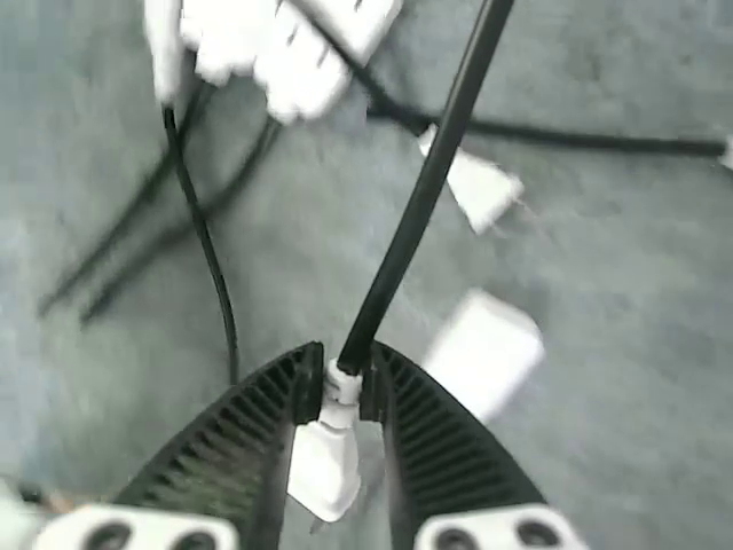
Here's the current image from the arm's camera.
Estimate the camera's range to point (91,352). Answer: The depth is 0.246 metres.
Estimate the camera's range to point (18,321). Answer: The depth is 0.245 metres.
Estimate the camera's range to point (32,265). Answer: The depth is 0.240 metres.
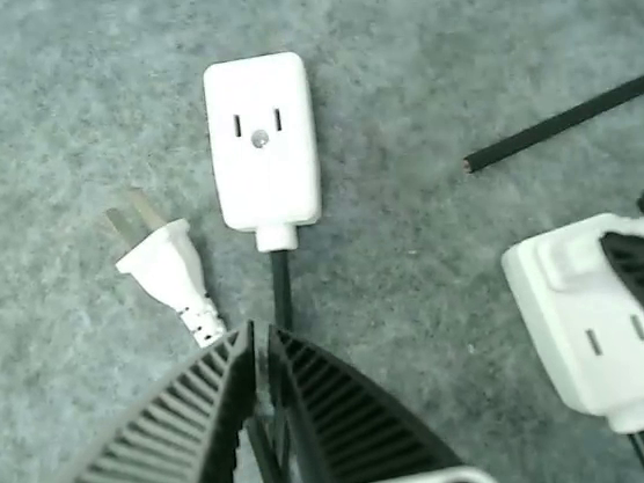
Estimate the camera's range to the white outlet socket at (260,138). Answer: The depth is 0.142 metres.
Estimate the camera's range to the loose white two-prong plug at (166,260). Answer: The depth is 0.143 metres.
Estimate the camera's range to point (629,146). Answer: The depth is 0.153 metres.
